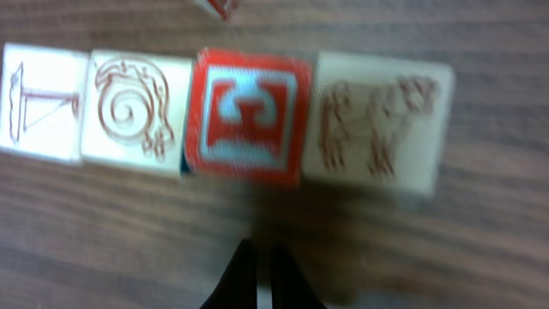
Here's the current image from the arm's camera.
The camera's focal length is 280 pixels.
- grip width for the cow cube at (380, 111): 3.0 cm
- object width the red-faced cube at (249, 108): 2.9 cm
- true distance the red-faced cube at (249, 108) to the snail cube at (138, 81): 3.1 cm
